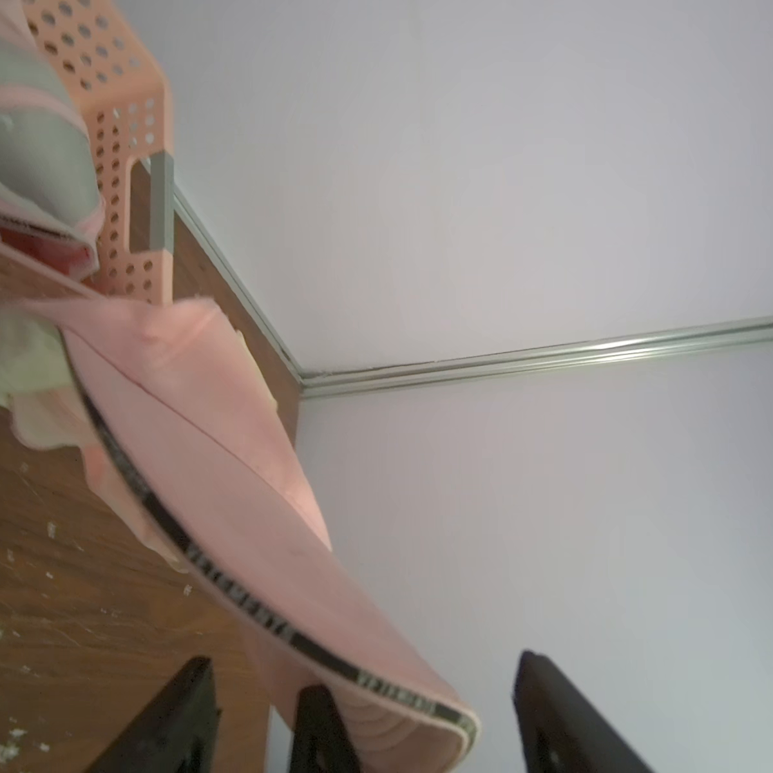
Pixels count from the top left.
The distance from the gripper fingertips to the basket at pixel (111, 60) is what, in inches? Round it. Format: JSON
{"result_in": 17}

